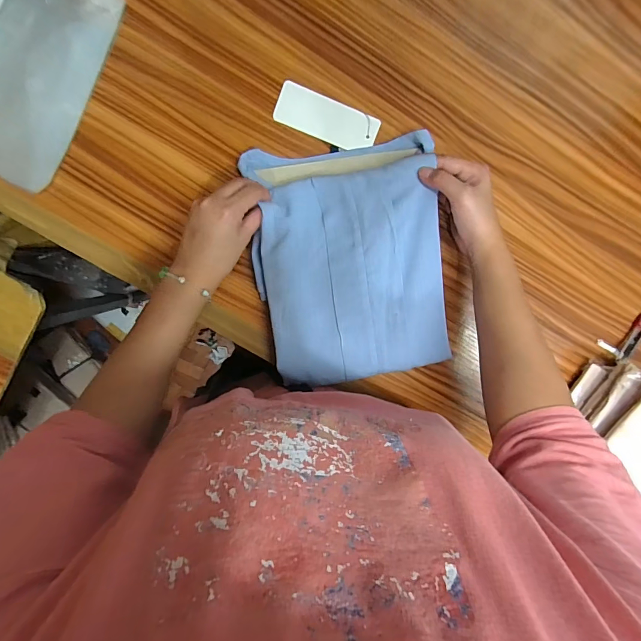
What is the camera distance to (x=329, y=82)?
0.430 meters

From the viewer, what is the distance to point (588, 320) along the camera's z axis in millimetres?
493

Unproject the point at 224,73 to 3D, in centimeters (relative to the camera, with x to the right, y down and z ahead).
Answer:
(-10.9, -28.2, 42.4)

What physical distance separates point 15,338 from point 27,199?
6.57 inches

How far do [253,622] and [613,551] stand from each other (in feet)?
0.707

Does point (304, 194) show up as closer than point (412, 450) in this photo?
No

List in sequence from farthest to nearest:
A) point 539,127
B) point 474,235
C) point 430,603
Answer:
point 539,127
point 474,235
point 430,603

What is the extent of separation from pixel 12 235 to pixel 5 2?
0.254 m

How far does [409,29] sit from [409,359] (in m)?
0.380

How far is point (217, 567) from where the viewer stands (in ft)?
0.545

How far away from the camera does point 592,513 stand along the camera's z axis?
0.253m

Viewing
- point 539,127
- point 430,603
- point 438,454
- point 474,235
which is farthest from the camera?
point 539,127

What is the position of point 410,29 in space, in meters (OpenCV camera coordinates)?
(0.103, -0.334, 0.426)

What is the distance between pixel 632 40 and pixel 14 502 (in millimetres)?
746

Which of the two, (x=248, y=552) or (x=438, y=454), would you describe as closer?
(x=248, y=552)

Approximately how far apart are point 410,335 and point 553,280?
21.3 centimetres

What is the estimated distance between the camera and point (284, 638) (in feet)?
0.497

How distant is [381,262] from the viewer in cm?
41.9

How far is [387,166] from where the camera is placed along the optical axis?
412mm

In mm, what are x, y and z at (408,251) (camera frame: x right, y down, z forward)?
(99, -77, 420)

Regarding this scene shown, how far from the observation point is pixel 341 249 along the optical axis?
0.422 meters

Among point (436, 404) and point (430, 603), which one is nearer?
point (430, 603)

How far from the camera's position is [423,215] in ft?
1.359
